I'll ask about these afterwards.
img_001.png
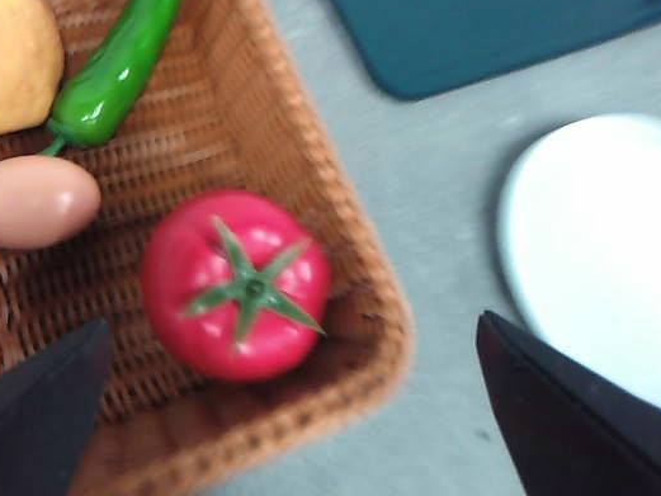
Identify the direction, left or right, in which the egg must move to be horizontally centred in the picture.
right
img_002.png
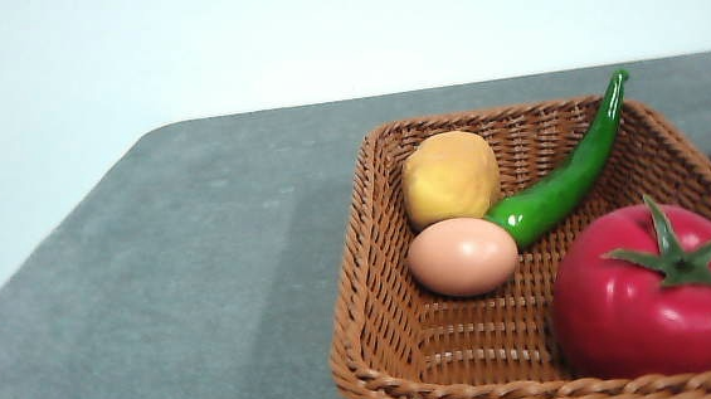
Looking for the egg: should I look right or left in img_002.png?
right
